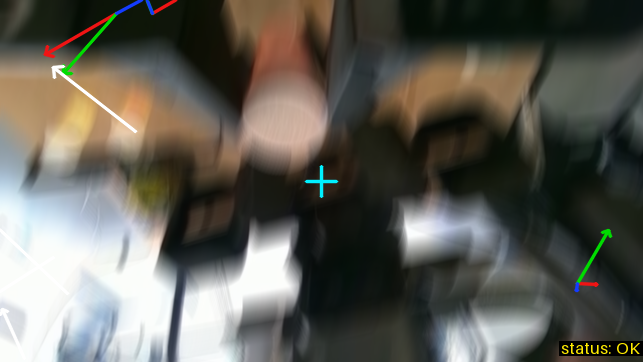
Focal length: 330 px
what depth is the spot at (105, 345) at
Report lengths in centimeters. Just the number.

293

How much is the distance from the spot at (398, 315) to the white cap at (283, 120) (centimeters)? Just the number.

9

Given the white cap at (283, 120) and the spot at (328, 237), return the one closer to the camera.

white cap at (283, 120)

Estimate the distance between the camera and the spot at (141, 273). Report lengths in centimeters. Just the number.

236

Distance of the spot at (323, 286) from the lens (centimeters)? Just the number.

15

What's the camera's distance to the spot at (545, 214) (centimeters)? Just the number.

54

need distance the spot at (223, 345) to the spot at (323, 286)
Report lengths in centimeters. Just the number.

370

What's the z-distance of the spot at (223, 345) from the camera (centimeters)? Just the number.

333

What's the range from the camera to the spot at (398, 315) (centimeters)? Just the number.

13

